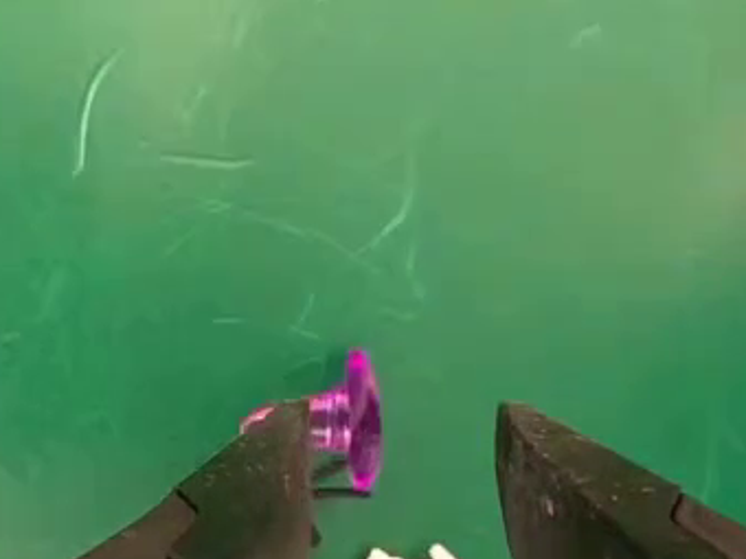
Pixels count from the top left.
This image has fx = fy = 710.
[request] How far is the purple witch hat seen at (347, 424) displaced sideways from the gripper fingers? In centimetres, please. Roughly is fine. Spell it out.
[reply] Left one centimetre
